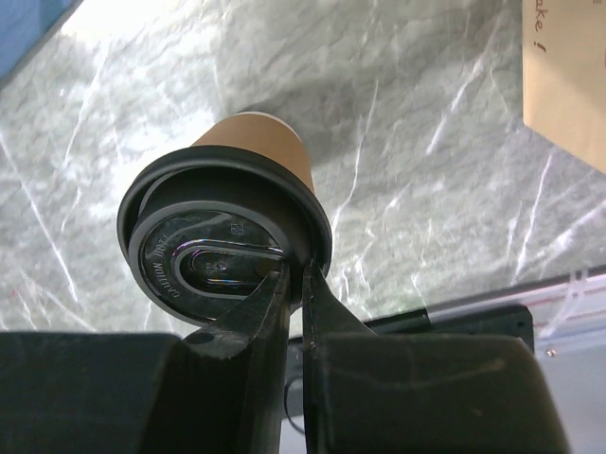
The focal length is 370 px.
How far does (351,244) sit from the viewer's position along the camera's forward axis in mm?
279

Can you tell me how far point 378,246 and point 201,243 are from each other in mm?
165

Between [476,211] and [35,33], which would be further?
[476,211]

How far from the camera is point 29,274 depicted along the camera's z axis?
0.999ft

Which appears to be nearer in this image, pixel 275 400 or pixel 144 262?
pixel 275 400

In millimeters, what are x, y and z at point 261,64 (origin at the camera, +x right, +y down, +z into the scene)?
(-27, -90, 208)

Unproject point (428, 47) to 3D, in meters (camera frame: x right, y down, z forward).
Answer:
(0.064, -0.097, 0.201)

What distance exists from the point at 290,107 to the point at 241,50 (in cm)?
4.1

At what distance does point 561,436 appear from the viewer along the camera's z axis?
28 millimetres

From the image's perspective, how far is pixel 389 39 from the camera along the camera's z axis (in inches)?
7.84

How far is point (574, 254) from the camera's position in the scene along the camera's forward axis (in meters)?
0.280

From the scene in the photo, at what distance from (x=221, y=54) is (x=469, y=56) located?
137 mm

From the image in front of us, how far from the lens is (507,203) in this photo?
0.256 m

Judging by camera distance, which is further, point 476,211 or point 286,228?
point 476,211

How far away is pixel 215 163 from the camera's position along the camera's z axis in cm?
13.1

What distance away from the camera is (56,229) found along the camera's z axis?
0.909 ft

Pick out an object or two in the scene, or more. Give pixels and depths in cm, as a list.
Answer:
- takeout coffee (213, 251): 14.9 cm
